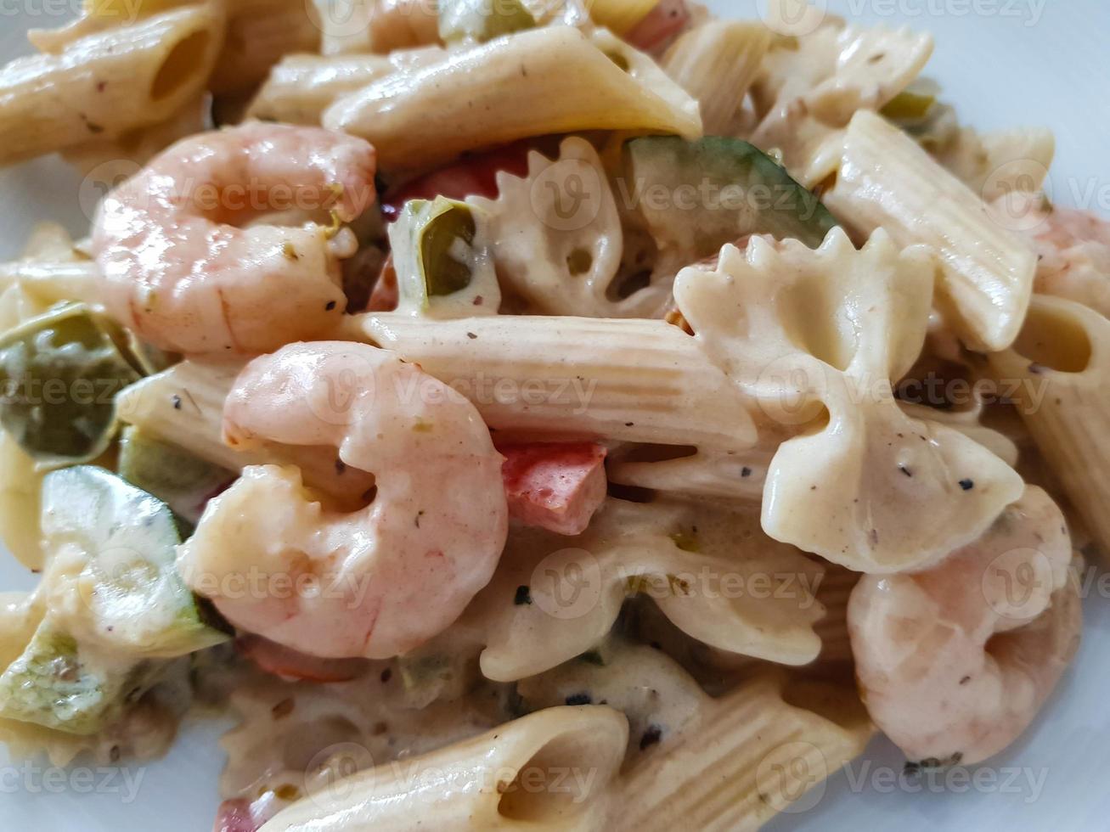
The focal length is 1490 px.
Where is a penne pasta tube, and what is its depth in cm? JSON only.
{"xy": [576, 376], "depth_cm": 16.3}
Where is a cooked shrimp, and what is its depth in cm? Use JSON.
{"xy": [371, 543], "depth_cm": 15.2}
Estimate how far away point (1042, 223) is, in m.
0.19
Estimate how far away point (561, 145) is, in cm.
18.2
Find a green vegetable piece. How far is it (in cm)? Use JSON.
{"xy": [717, 194], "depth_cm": 17.8}
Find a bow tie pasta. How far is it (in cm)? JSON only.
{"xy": [845, 401], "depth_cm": 15.6}
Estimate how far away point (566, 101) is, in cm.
18.0
